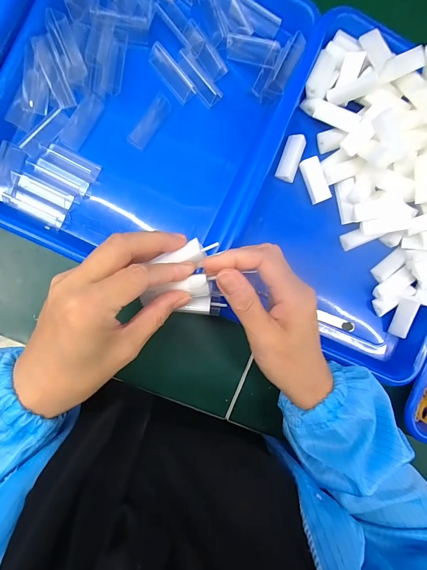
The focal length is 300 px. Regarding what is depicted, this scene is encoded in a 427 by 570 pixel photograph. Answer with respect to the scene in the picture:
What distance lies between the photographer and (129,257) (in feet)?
0.671

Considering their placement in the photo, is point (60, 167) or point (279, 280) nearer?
point (279, 280)

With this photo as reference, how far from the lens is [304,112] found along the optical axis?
32.1 cm

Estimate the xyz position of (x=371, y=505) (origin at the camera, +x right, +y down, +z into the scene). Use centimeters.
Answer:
(12.7, 17.7, 24.4)

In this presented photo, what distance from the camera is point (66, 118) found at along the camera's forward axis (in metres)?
0.292

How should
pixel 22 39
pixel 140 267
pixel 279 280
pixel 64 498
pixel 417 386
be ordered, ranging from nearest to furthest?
pixel 64 498 → pixel 140 267 → pixel 279 280 → pixel 22 39 → pixel 417 386

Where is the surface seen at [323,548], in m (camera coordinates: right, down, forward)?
(0.063, 0.151, 0.174)

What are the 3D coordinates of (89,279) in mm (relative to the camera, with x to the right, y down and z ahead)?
(-76, -4, 186)

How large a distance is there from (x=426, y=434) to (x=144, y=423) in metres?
0.307

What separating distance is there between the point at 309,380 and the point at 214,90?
11.64 inches

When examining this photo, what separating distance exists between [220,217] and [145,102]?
13.8 cm

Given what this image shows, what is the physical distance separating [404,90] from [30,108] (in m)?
0.361

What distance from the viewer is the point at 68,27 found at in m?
0.275

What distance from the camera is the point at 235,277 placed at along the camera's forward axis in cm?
21.8

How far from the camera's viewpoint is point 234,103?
1.044 ft

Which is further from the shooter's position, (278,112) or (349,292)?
(349,292)

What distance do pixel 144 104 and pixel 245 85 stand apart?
10.5cm

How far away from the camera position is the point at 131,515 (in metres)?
0.153

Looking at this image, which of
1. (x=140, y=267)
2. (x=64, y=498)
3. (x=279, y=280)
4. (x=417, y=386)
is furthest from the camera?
(x=417, y=386)

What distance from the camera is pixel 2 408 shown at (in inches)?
7.55

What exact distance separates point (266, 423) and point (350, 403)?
0.401 feet

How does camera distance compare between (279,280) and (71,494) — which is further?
(279,280)

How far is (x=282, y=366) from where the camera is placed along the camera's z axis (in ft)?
0.748
